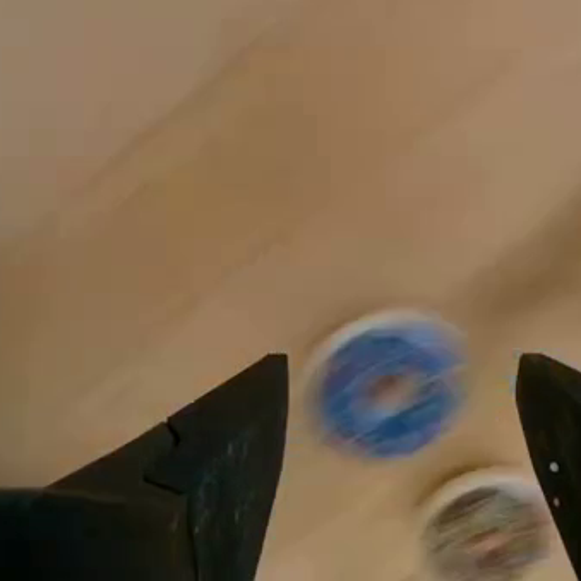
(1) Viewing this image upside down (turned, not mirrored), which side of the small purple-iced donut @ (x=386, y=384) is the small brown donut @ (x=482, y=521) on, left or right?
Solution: Left
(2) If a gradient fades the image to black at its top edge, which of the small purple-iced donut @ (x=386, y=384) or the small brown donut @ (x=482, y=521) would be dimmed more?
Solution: The small purple-iced donut
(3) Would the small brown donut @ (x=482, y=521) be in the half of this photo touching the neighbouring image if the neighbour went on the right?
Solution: Yes
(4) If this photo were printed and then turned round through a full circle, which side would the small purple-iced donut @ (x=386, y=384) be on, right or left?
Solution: Right
